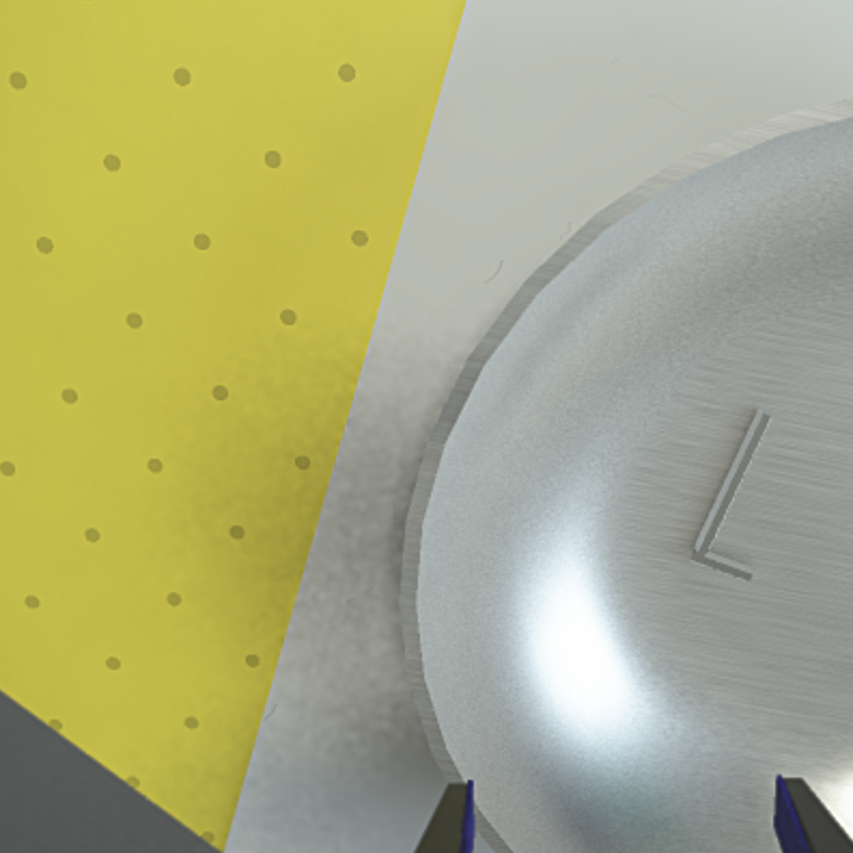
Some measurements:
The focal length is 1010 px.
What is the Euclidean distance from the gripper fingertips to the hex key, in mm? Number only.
94

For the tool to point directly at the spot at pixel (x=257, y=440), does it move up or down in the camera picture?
up

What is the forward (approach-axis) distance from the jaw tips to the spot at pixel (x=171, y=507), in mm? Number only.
100

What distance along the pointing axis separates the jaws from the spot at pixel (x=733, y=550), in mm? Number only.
92

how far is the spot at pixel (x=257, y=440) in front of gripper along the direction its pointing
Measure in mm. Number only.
99

